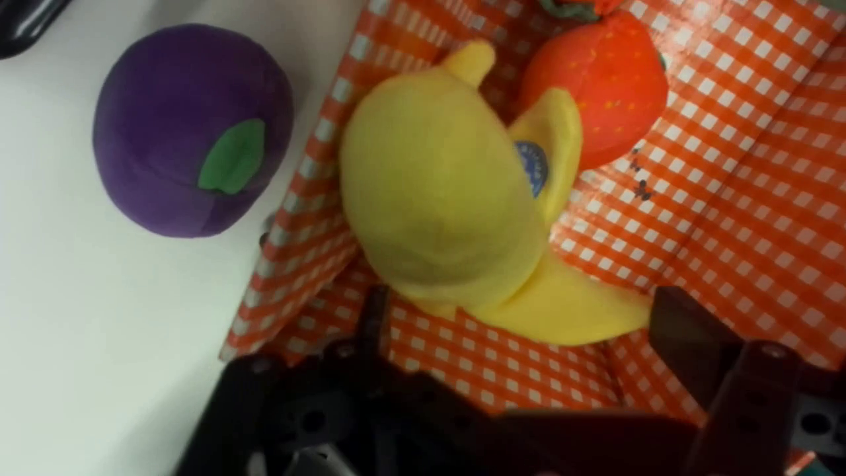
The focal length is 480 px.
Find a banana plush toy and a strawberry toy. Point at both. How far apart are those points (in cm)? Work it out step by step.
Banana plush toy: pixel (451, 217), depth ≈ 11.3 cm
Strawberry toy: pixel (597, 61), depth ≈ 15.3 cm
Difference across the image ≈ 7.0 cm
Depth difference = 15.3 - 11.3 = 4.0 cm
Distance = sqrt(difference across the image^2 + depth difference^2) = sqrt(7.0^2 + 4.0^2) = 8.1 cm
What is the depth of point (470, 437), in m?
0.081
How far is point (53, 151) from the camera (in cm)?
22.7
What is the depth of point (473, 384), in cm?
18.9
